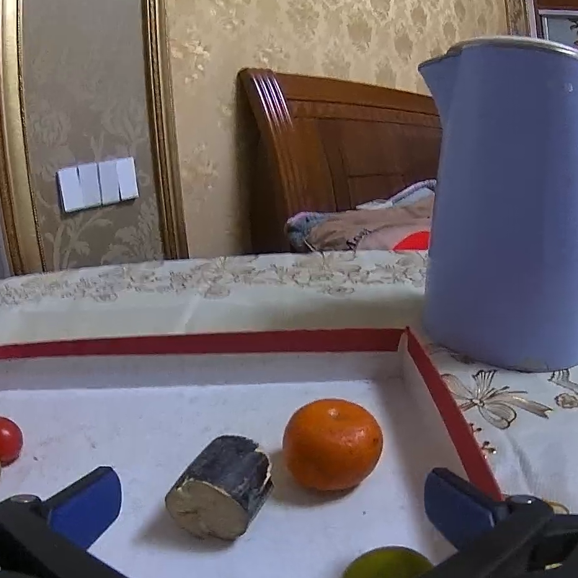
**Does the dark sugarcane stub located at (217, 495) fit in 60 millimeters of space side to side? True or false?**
True.

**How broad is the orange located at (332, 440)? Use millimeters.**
~43 millimeters.

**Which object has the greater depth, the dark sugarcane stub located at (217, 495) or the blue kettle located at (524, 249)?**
The blue kettle.

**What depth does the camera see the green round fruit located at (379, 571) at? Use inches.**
~5.2 inches.

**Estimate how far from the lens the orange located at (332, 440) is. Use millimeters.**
~190 millimeters.

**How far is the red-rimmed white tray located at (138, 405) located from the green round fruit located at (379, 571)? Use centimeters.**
~18.7 centimeters.

